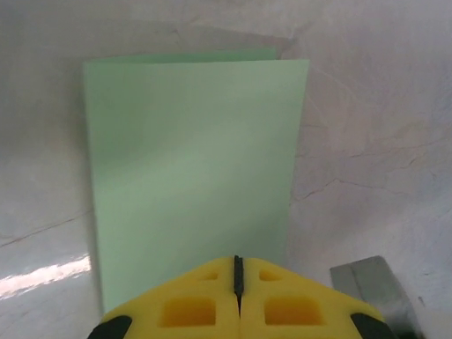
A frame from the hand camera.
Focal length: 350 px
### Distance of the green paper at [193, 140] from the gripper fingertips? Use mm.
65 millimetres

